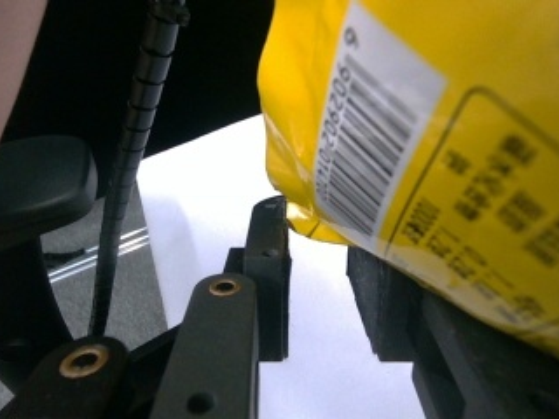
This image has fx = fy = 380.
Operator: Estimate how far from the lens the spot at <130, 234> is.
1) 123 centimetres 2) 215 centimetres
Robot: 1
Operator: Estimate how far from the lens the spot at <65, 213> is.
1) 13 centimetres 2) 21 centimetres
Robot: 2
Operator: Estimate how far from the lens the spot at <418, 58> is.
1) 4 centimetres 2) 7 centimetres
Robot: 1
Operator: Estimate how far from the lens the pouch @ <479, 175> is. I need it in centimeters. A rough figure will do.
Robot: 4 centimetres
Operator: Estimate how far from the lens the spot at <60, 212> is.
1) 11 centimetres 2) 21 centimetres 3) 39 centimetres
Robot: 2
